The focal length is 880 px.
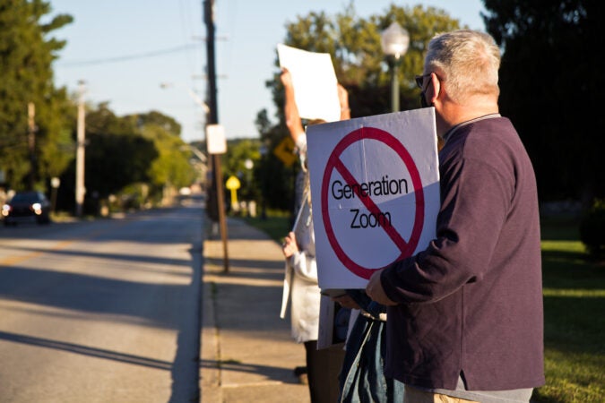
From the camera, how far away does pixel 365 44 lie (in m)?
48.8

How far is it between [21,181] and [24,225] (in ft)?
63.7

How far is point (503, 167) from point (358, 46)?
47.3 m

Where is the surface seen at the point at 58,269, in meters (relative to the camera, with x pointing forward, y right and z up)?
(17.61, -4.87, -1.35)

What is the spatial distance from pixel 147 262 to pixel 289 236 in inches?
609

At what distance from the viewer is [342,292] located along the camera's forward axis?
134 inches

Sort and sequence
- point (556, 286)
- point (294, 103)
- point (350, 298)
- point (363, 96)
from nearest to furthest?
point (350, 298) < point (294, 103) < point (556, 286) < point (363, 96)

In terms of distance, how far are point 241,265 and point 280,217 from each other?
39736mm

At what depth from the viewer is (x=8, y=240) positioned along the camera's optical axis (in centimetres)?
2772

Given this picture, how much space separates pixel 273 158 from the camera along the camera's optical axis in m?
49.9

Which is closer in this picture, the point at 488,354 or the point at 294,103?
the point at 488,354

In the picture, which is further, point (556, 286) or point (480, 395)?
point (556, 286)

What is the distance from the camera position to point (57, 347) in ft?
29.7

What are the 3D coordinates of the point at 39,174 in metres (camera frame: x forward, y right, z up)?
(64.94, -19.37, 2.02)

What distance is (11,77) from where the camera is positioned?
2265 inches

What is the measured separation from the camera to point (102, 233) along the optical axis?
3334 cm

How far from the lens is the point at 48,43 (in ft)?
209

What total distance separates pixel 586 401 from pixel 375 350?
130 inches

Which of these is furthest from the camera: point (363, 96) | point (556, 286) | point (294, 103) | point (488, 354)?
point (363, 96)

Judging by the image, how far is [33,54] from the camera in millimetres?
60094

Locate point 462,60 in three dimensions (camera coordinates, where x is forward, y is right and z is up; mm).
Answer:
(2705, 490, 434)

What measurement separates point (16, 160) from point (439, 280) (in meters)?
60.6

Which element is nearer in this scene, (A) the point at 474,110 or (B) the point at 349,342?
(A) the point at 474,110
